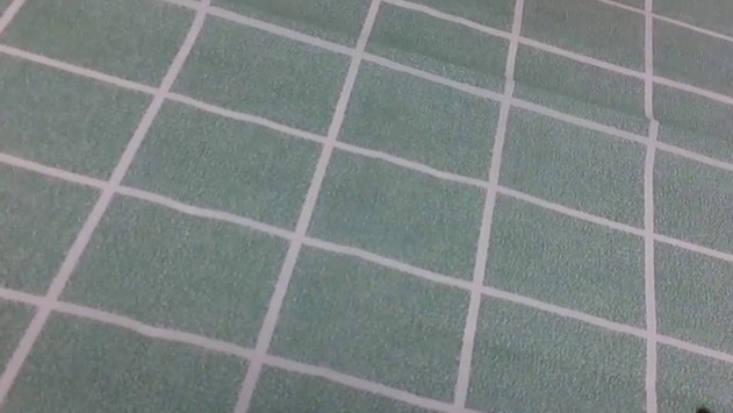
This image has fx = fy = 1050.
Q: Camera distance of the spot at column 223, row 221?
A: Approximately 262 millimeters.
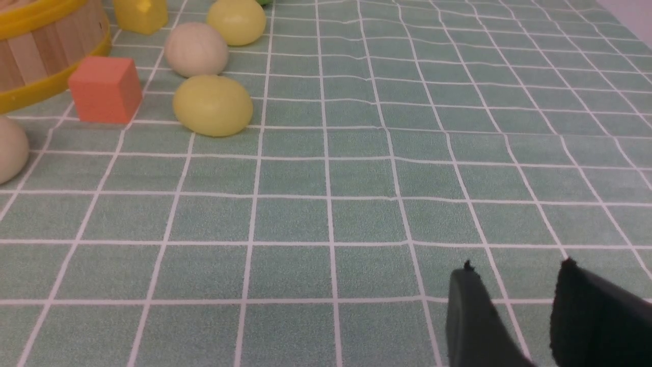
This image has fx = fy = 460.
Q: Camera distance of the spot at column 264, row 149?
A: Approximately 337 millimeters.
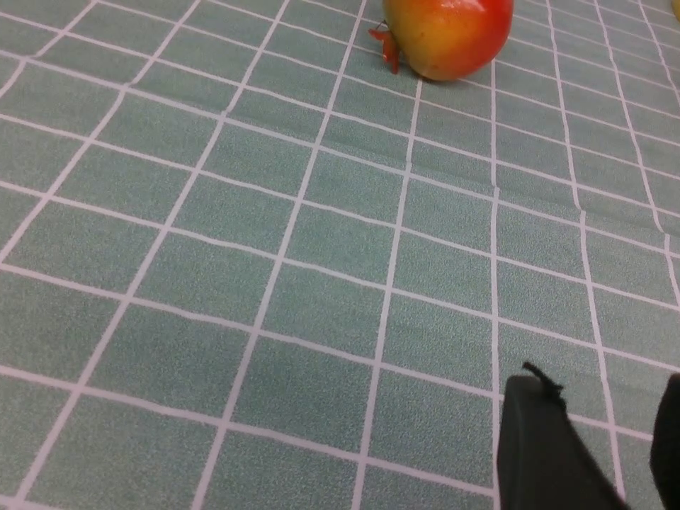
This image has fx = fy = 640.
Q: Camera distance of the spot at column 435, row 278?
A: Approximately 277 millimeters.
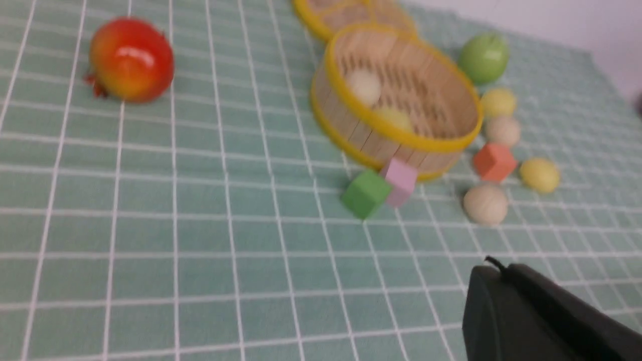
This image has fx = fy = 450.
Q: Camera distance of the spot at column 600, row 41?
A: Approximately 1110 millimeters.
